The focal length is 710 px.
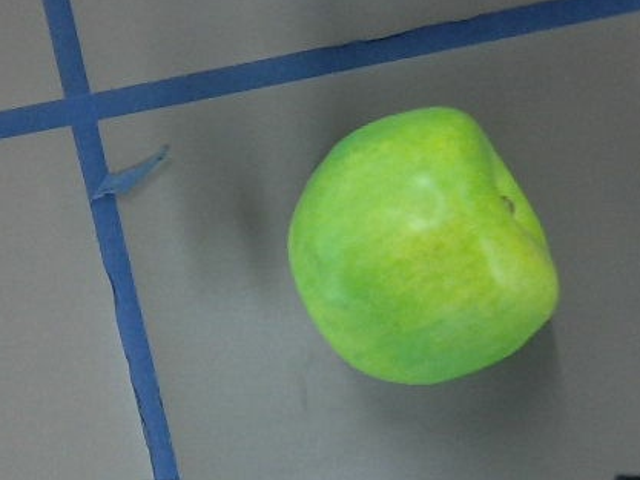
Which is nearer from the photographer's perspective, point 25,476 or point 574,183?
point 574,183

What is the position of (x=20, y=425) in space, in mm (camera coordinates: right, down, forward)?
(-114, 71, 273)

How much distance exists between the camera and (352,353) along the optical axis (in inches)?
8.20

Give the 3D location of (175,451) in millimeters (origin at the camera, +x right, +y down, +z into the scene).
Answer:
(-55, 81, 272)

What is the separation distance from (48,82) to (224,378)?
12.5 centimetres

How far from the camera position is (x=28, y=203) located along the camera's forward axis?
0.864 ft

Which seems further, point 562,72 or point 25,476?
point 25,476

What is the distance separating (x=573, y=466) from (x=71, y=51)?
240 millimetres

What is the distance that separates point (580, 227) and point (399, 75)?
0.086 meters

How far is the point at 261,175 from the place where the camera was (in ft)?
0.849

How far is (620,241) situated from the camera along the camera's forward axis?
0.256 m

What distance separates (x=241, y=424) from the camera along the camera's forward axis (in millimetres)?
270

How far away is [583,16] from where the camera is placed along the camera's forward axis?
0.811 ft

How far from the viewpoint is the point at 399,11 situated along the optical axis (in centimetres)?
25.0

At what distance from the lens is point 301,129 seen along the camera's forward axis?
25.6 cm

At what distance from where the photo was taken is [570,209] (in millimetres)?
256

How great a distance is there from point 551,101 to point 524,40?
0.078 feet

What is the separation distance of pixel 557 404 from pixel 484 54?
131 millimetres

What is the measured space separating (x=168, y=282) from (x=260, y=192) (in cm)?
4.8

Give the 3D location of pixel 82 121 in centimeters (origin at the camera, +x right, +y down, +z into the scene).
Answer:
(-8.6, -4.3, 25.9)
